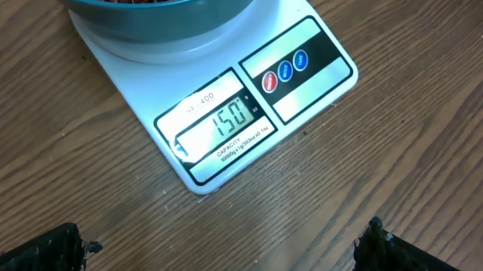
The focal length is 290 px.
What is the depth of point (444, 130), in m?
0.222
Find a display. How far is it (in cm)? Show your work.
Pixel: (231, 118)
Edge pixels: (184, 151), (247, 107)
Size in pixels = √((247 − 184)² + (151 − 107)²) = 77 px
Real size ≈ 5.3 cm
Depth = focal length × real size / size in pixels = 290 × 5.3 / 77 = 20.0 cm
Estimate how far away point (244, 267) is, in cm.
20.0
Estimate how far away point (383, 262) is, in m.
0.084
